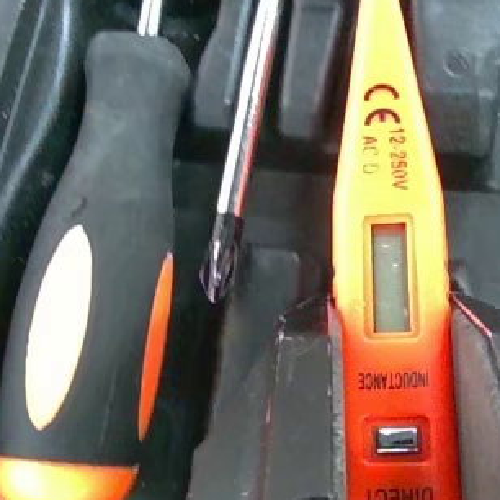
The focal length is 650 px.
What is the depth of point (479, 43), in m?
0.111
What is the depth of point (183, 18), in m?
0.124
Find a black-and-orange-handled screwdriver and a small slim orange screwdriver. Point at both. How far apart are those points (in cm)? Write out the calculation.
Black-and-orange-handled screwdriver: at (85, 334), depth ≈ 9.4 cm
Small slim orange screwdriver: at (389, 276), depth ≈ 9.0 cm
Offset in the image plane ≈ 4.5 cm
Depth offset = 9.4 - 9.0 = 0.4 cm
Distance = sqrt(offset in the image plane^2 + depth offset^2) = sqrt(4.5^2 + 0.4^2) = 4.5 cm
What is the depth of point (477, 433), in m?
0.074
